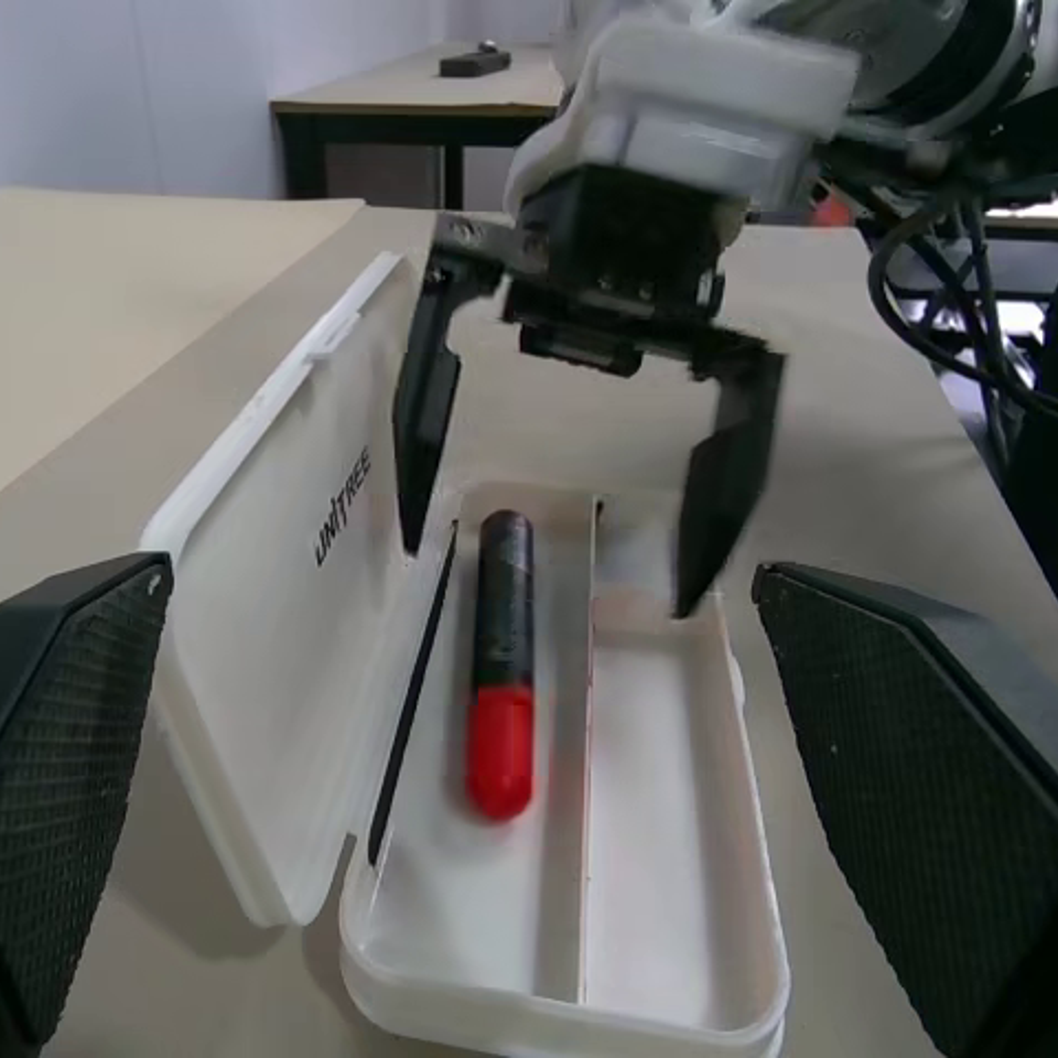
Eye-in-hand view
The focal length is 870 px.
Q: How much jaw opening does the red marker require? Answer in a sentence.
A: The true width of the red marker is 0.017 meters.
